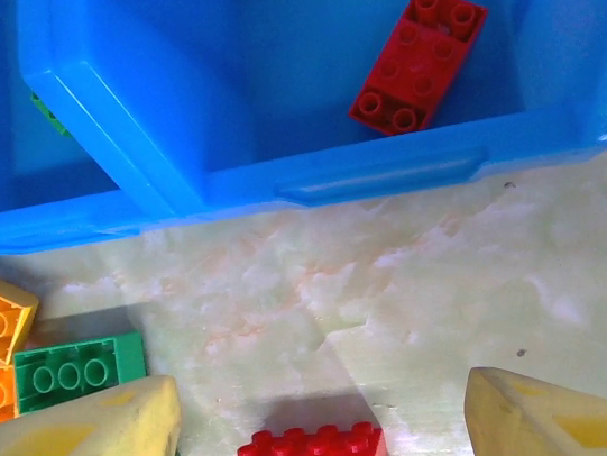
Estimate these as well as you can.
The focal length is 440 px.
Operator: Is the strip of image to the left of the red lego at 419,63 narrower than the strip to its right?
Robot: No.
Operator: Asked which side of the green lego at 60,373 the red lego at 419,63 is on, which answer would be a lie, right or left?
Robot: Left.
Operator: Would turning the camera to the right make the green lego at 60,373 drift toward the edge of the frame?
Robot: Yes.
